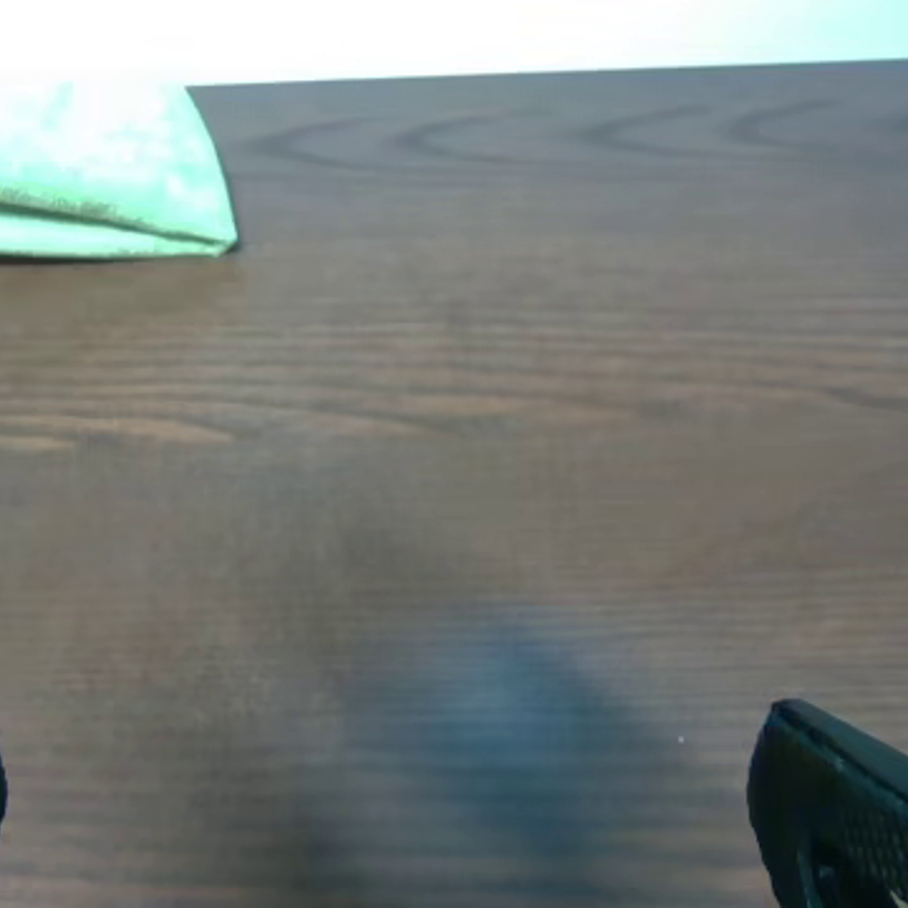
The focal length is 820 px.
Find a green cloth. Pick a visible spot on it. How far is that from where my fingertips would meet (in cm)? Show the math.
Where the fingertips would meet: at (353, 746), depth ≈ 9.5 cm
Green cloth: at (61, 167), depth ≈ 37.8 cm
Forward = object depth - fingertip depth = 37.8 - 9.5 = 28.3 cm
Right of the fingertips ≈ -13.8 cm
Down from the fingertips ≈ -16.8 cm
Straight-line distance = √(forward² + right² + down²) = √(28.3² + (-13.8)² + (-16.8)²) = 35.7 cm
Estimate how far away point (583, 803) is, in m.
0.221
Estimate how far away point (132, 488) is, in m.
0.305
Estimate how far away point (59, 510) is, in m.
0.298
